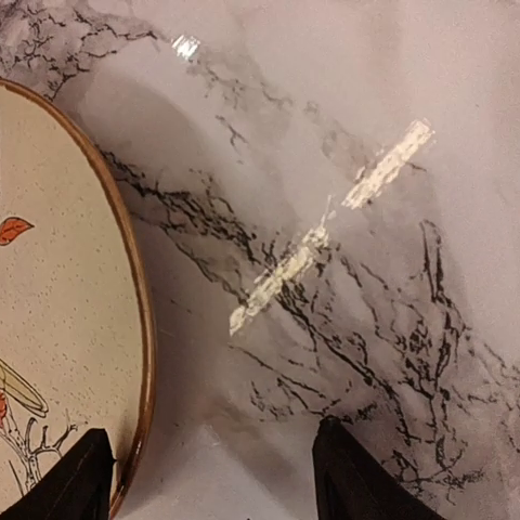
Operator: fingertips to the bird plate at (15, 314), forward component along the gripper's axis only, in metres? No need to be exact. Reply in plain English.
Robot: Looking down the gripper's axis, the fingertips are behind the bird plate at (15, 314) by 0.04 metres.
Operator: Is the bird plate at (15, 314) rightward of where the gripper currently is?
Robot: nope
